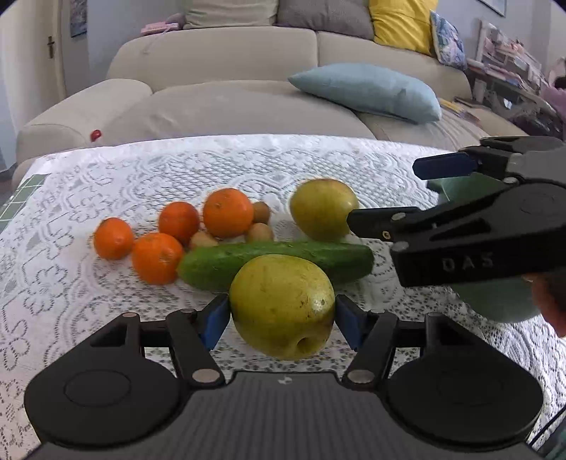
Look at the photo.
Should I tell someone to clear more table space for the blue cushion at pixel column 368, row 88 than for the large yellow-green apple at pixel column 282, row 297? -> yes
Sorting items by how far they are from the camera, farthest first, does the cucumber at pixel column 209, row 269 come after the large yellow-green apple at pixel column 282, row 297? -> no
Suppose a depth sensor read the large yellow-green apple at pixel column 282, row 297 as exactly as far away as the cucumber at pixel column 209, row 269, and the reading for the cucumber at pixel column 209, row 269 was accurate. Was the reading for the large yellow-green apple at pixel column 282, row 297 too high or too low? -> too high
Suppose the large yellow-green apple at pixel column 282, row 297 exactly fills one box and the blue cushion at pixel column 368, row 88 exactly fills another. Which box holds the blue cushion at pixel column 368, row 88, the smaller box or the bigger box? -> the bigger box
